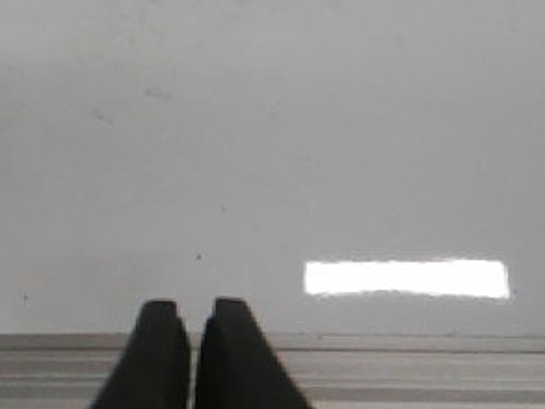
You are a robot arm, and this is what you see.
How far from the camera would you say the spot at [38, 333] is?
18.0cm
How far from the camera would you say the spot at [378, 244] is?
18.2cm
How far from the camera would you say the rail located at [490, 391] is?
18.0cm
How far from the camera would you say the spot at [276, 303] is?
18.2cm
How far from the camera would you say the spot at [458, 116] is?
18.2cm
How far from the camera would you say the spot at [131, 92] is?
18.1cm
